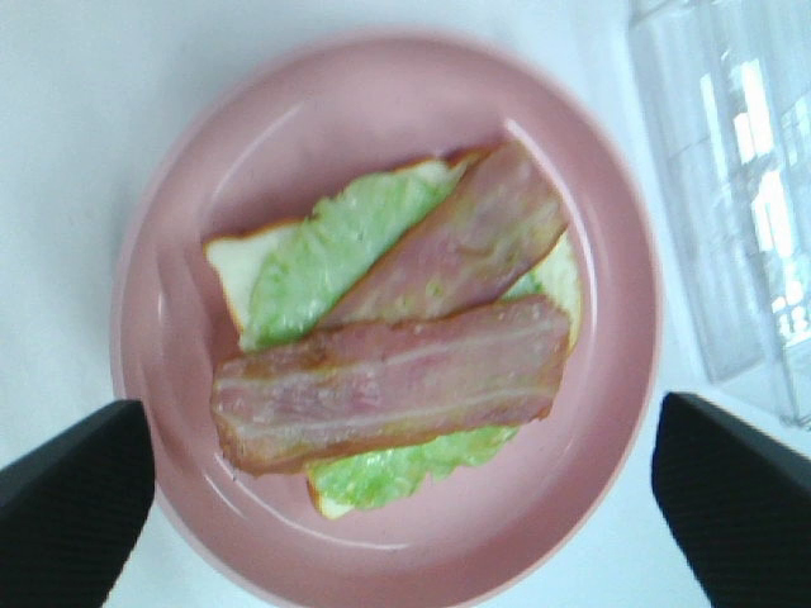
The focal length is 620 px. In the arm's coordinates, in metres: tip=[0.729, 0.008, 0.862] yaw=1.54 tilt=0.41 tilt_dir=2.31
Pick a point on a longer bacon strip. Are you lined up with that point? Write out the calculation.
Longer bacon strip: pixel (359, 386)
Where the gripper would land: (311, 345)
Offset right in the image: about 0.016 m
Offset up in the image: about -0.015 m
Image right, in the arm's axes = (cos(yaw), sin(yaw)) = (cos(1.54), sin(1.54)) = (0.031, 1.000)
Image up, in the arm's axes = (-sin(yaw), cos(yaw)) = (-1.000, 0.031)
Move = offset right * image right + offset up * image up = 0.016 * (0.031, 1.000) + (-0.015) * (-1.000, 0.031) = (0.015, 0.016) m
Target = tip + move = (0.729, 0.008) + (0.015, 0.016) = (0.744, 0.024) m
Distance to move = sqrt(0.015^2 + 0.016^2) = 0.022 m
Lined up (within 0.02 m)? 0.022 >= 0.02, so no
